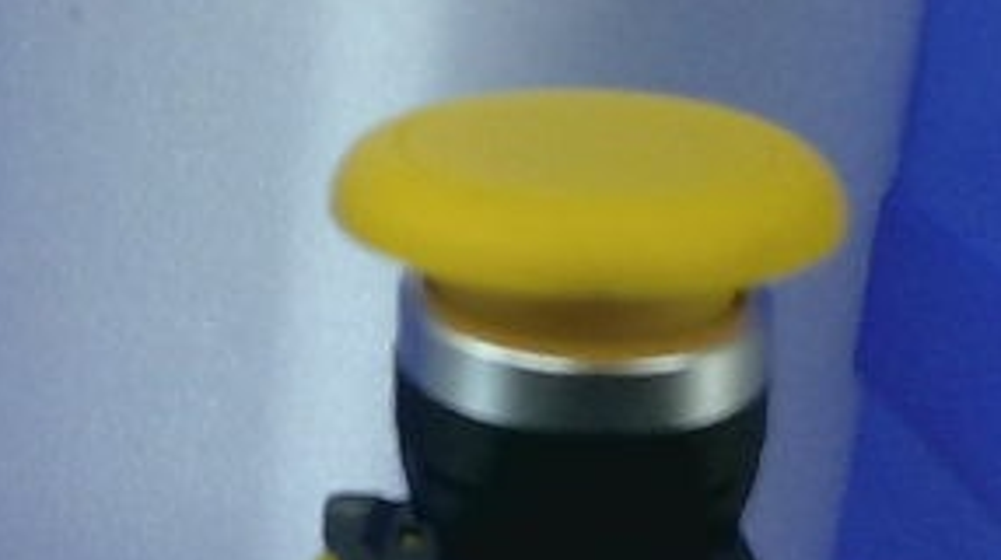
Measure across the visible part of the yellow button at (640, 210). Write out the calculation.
Real span ≈ 4.6 cm
Edge pixels: (333, 191), (843, 223)
Apparent span = √((843 - 333)² + (223 - 191)²) = 511 px
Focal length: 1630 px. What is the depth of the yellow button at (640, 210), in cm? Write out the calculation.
Depth = focal length × real span / apparent span = 1630 × 4.6 / 511 = 14.7 cm
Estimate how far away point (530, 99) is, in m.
0.160
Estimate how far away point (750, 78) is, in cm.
28.5
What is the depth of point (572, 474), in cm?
13.3
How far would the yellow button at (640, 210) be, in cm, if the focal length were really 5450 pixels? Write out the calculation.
Depth = focal length × real span / apparent span = 5450 × 4.6 / 511 = 49.1 cm
